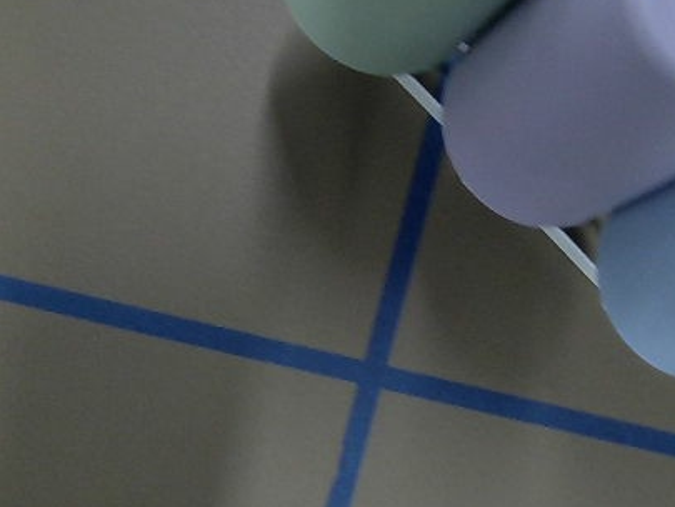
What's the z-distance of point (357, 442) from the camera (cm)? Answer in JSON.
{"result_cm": 31.4}

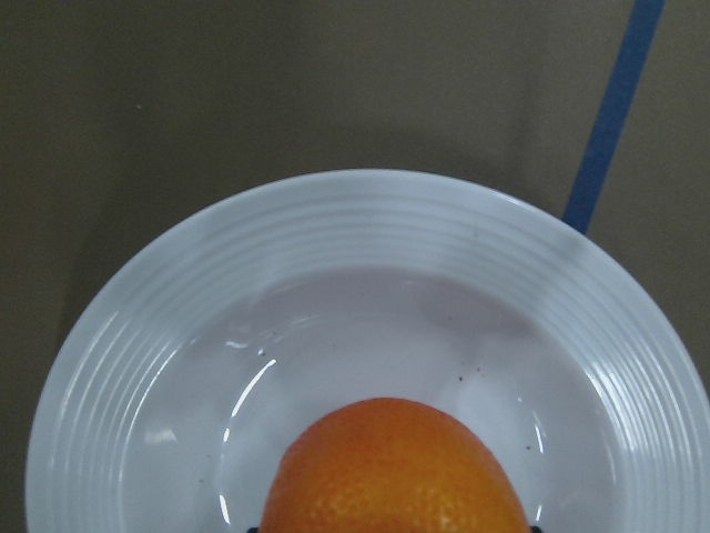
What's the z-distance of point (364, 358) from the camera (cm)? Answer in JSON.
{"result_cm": 17.9}

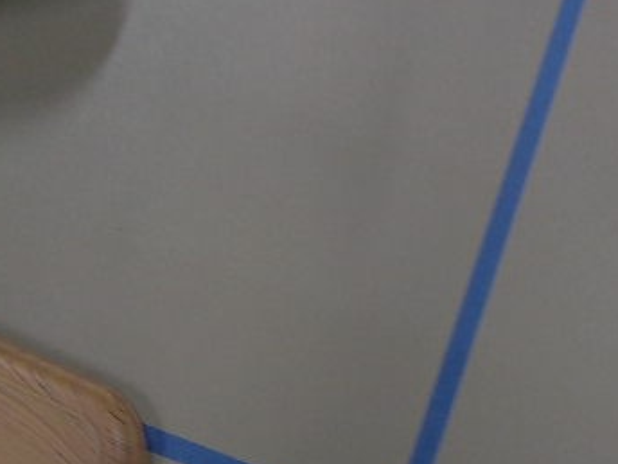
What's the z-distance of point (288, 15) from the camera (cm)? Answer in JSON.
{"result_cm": 41.1}

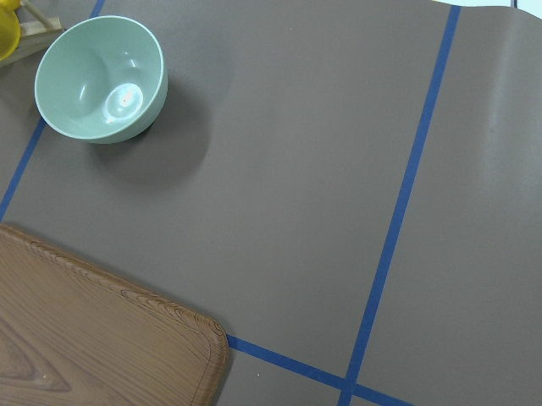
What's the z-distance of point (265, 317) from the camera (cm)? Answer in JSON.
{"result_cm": 36.8}

